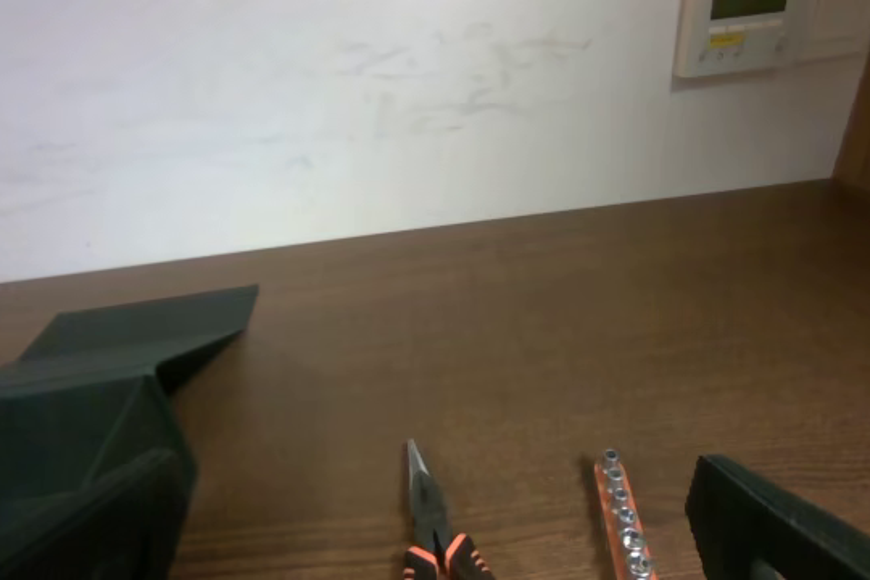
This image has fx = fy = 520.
Q1. From the camera's view, the pliers at pixel x=432, y=524 is on which side of the rail at pixel x=625, y=519: left or right?
A1. Left.

Q2. If we keep only the pixel columns to the right of the rail at pixel x=625, y=519's center, is the pliers at pixel x=432, y=524's center kept?
A2. No.

